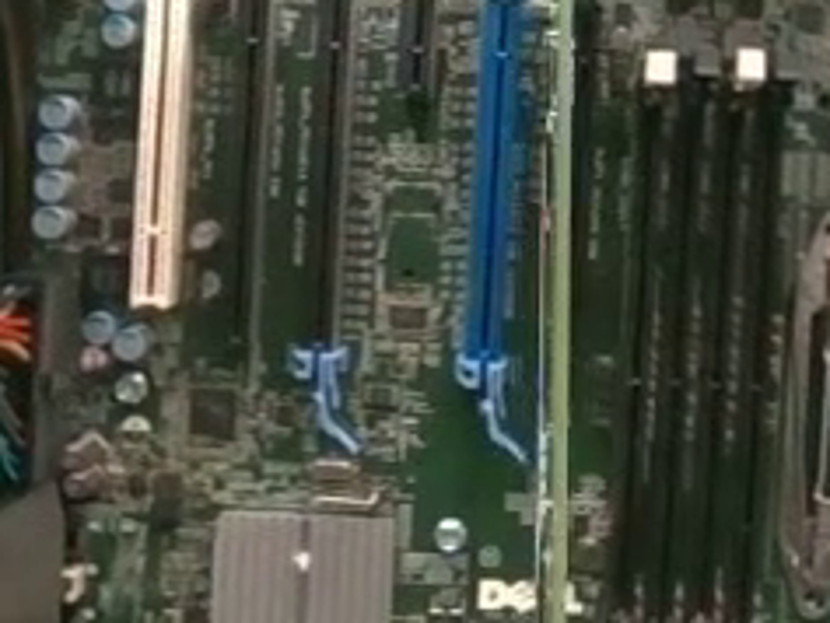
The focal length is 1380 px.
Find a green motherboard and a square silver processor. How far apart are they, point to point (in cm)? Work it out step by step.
Green motherboard: pixel (464, 348), depth ~ 34.3 cm
Square silver processor: pixel (299, 582), depth ~ 34.3 cm
Difference across the image ~ 7.2 cm
Depth difference = 34.3 - 34.3 = 0.0 cm
Straight-line distance = sqrt(difference across the image**2 + depth difference**2) = sqrt(7.2**2 + 0.0**2) = 7.2 cm
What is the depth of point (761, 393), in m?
0.35
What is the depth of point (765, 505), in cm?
35.1
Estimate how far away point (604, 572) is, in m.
0.35
